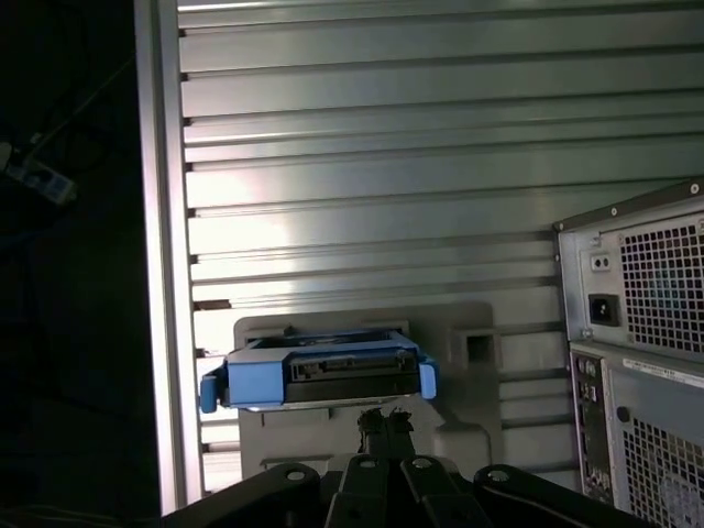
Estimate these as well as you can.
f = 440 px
Input: What depth does the camera see the spot at (x=413, y=492) at (mm)?
Output: 101
Input: What depth does the camera see the spot at (x=169, y=394) at (mm)?
Output: 364
Input: What depth does the camera see the spot at (x=207, y=169) at (mm)?
Output: 373
Input: What depth does the camera see the spot at (x=123, y=358) at (mm)?
Output: 1168
Input: What depth does the camera see the spot at (x=659, y=275) at (mm)?
Output: 277
